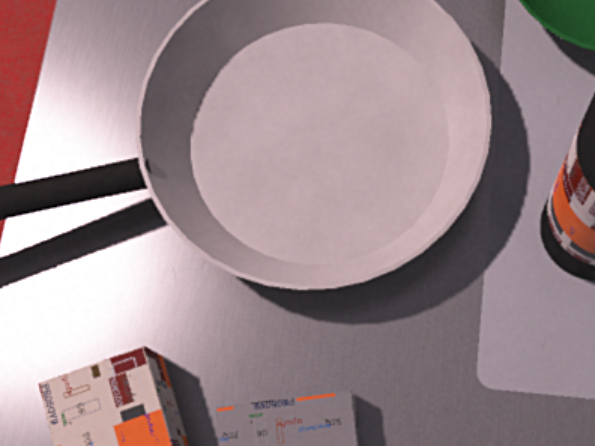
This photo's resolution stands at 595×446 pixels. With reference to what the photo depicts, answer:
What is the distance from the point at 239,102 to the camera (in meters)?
0.673

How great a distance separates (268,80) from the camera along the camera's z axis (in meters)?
0.675

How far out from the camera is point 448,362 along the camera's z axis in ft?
1.977

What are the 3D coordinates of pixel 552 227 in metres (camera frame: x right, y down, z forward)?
(0.166, 0.003, 0.577)

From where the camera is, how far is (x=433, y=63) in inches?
25.70

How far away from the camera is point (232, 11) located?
66.6 centimetres

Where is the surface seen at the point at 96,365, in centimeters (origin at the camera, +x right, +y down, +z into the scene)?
(-12.4, 9.0, 58.7)

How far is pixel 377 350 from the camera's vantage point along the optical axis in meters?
0.611

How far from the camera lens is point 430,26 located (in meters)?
0.641

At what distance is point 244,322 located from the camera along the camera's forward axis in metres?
0.629

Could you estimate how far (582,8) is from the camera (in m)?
0.662
